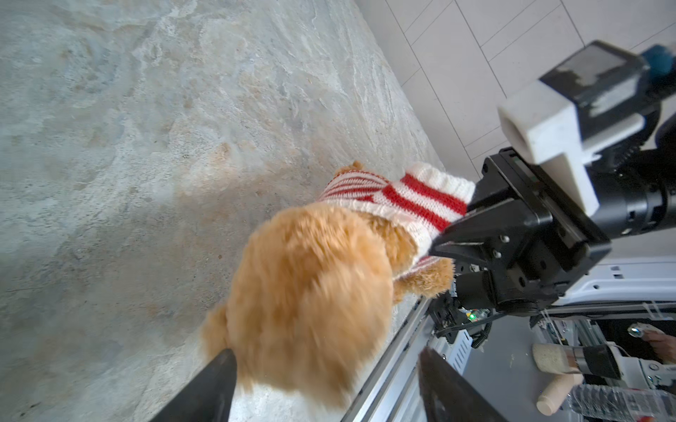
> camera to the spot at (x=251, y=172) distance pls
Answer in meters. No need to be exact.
0.29
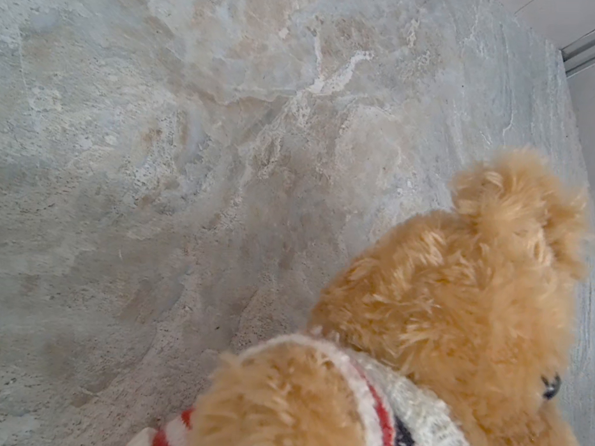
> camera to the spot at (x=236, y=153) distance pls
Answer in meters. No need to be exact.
0.25
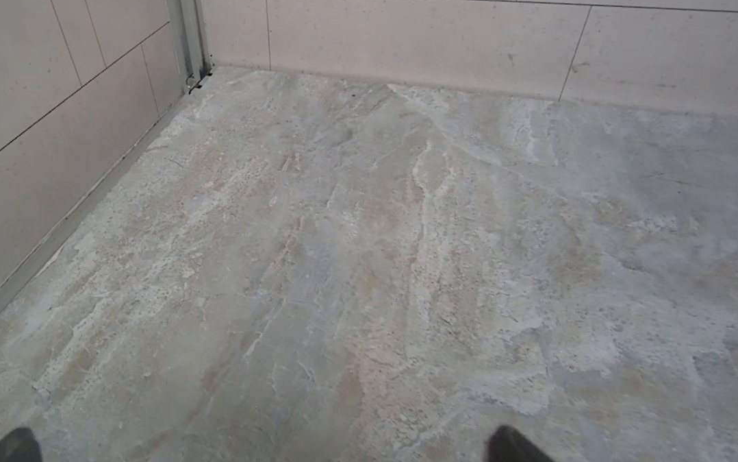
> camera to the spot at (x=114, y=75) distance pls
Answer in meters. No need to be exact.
0.40
